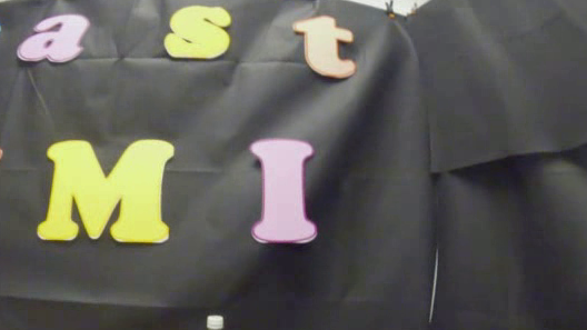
<question>What's the z-distance of the point at [88, 145] from the camera (cm)? Just the number.</question>
<answer>86.4</answer>
<question>Report the depth value at the point at [207, 115]. In cm, please. Just the number.</question>
<answer>97.4</answer>
<question>Is the camera more than 60 centimeters away from the point at [381, 133]? True or false?</question>
<answer>true</answer>
<question>Which is at a greater distance from the camera, the point at [499, 267] or the point at [195, 81]?</question>
<answer>point at [195, 81]</answer>
